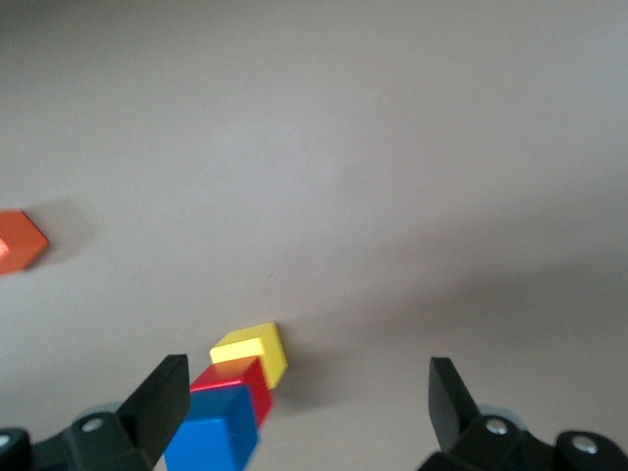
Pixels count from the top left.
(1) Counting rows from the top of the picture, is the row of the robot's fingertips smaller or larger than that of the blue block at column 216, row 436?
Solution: The row number is smaller for the robot's fingertips.
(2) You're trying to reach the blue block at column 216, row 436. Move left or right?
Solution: Left, judging by the image.
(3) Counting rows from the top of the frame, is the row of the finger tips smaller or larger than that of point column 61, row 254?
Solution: The row number is larger for the finger tips.
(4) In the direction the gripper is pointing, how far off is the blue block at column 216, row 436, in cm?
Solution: The blue block at column 216, row 436: 9.8 centimetres.
